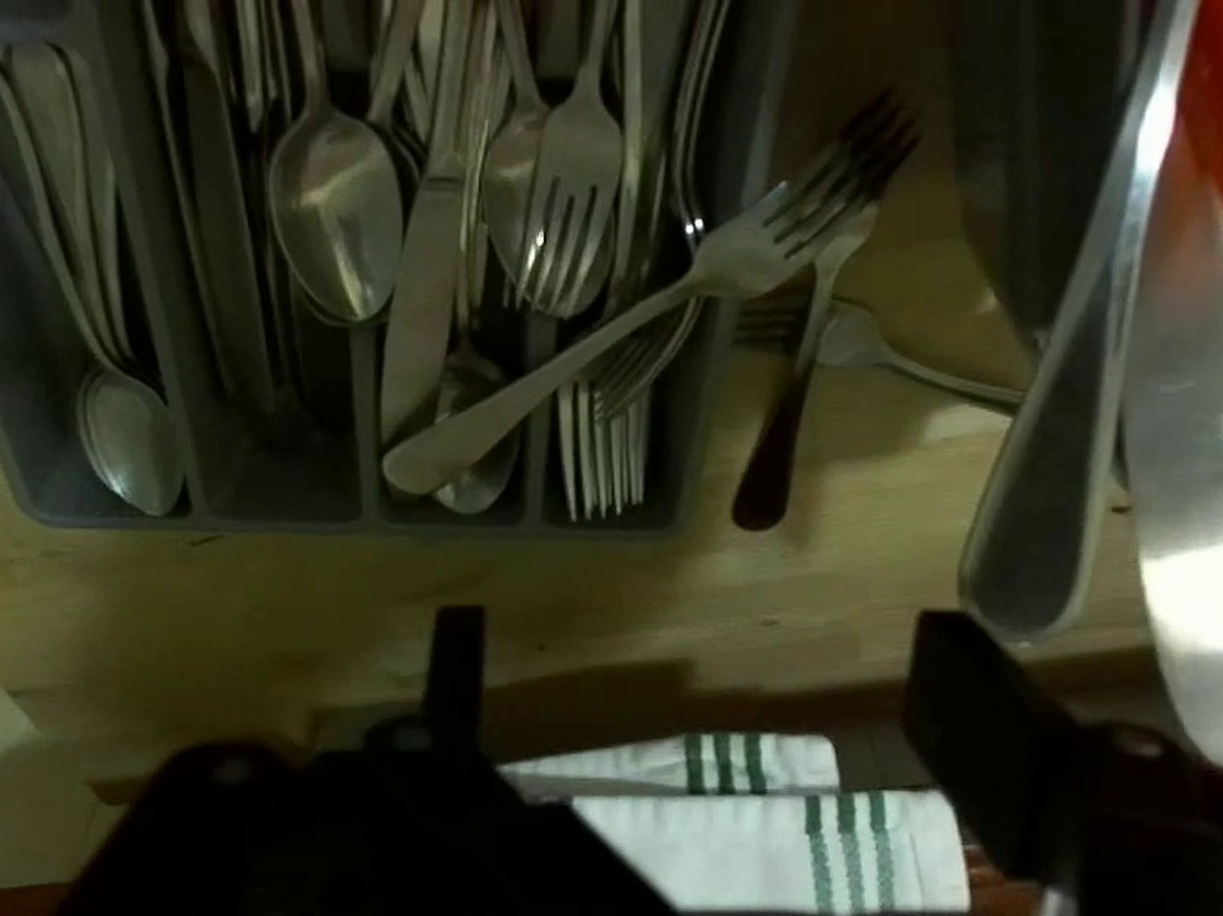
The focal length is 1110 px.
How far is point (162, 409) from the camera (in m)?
0.401
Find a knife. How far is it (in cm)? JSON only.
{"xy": [1184, 382], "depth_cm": 19.7}
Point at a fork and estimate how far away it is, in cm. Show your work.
Location: (761, 246)
Opposite edges: (403, 491), (911, 145)
Size in the image = sqrt((911 - 403)^2 + (491 - 145)^2) = 615 px
True size ≈ 20.9 cm
Distance from the camera = focal length * true size / size in the image = 1110 * 20.9 / 615 = 37.7 cm
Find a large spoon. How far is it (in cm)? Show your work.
Location: (332, 168)
Opposite edges: (271, 164), (390, 158)
Size in the image = sqrt((390 - 271)^2 + (164 - 158)^2) = 119 px
True size ≈ 3.6 cm
Distance from the camera = focal length * true size / size in the image = 1110 * 3.6 / 119 = 33.6 cm
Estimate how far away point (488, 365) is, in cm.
39.7
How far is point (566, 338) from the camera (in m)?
0.388
